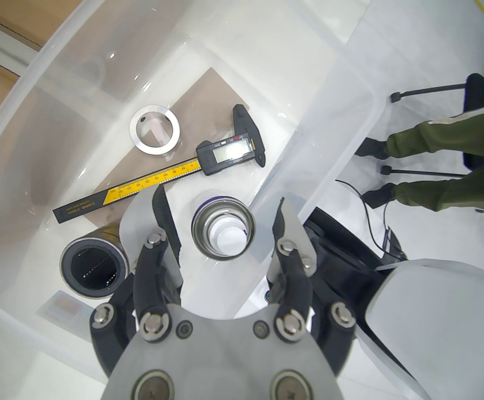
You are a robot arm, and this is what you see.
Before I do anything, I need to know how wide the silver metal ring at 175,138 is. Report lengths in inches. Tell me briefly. Something like 1.9 inches.
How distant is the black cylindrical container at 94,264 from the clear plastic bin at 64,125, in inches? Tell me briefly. Somewhere around 4.3 inches.
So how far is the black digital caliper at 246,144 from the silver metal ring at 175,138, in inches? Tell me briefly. Straight line: 2.9 inches.
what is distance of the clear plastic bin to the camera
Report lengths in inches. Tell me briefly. 5.1 inches from the camera.
